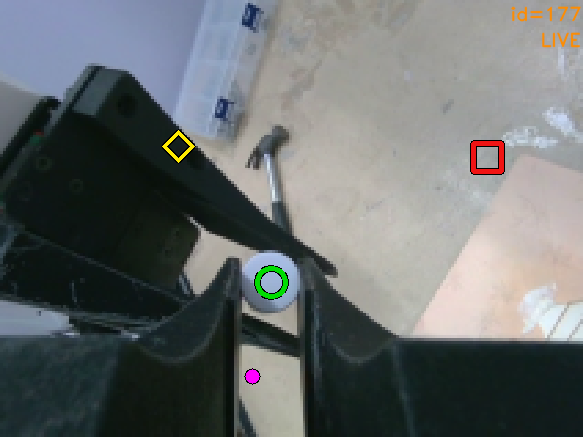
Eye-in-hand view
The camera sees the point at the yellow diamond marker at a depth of 14.8 cm.
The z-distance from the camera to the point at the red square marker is 27.9 cm.
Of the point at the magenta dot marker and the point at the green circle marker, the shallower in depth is the point at the green circle marker.
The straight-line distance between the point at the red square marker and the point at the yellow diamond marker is 22.2 cm.
